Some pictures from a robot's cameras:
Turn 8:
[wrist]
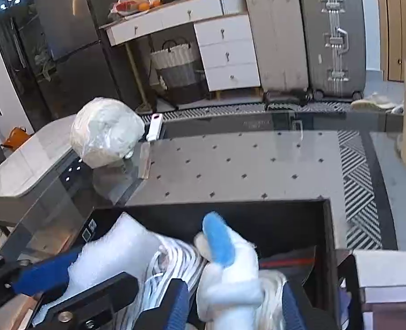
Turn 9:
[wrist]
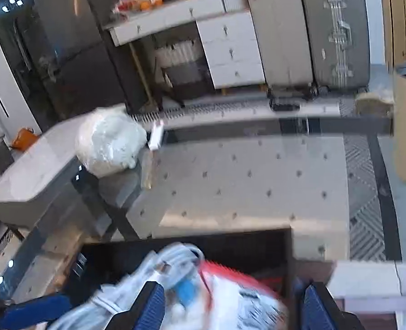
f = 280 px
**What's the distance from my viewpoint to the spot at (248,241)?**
Approx. 7.3in.

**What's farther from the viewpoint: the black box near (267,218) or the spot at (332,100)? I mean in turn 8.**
The spot at (332,100).

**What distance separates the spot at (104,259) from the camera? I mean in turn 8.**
Approx. 5.4in.

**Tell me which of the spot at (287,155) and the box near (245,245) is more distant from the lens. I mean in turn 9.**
The spot at (287,155).

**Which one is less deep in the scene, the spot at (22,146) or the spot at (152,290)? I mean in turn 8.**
The spot at (152,290).

